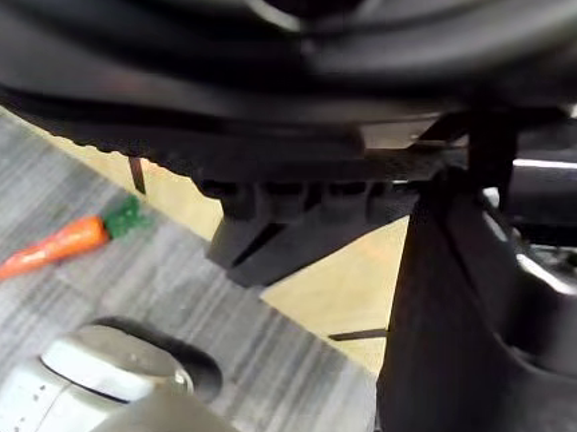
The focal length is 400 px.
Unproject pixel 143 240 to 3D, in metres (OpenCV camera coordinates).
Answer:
(-0.215, 0.038, 0.613)

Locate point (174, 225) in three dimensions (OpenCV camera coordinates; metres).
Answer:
(-0.173, 0.016, 0.625)

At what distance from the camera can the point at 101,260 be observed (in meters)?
0.598

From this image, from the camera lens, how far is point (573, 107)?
4.9 cm

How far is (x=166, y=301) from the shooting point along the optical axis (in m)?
0.596

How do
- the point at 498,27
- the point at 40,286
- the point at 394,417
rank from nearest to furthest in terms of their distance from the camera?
the point at 498,27 → the point at 394,417 → the point at 40,286

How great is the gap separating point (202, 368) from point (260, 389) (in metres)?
0.093

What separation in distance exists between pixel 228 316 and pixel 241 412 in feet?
0.470

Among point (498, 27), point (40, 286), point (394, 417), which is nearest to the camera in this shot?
point (498, 27)

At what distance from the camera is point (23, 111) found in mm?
61

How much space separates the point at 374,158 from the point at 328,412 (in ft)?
2.069

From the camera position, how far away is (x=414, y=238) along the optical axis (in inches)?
2.68

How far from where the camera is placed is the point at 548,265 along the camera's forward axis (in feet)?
0.138

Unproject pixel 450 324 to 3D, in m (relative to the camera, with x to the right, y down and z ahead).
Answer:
(0.023, 0.016, 0.054)

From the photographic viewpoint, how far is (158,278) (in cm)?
60.3

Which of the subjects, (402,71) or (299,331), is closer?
(402,71)

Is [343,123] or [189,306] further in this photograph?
[189,306]

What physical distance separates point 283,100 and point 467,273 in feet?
0.109

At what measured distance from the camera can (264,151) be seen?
0.067m

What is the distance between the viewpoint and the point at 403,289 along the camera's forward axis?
70mm

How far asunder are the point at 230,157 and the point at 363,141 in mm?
22

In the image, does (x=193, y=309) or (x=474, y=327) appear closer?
(x=474, y=327)

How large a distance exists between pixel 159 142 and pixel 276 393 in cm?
60.4
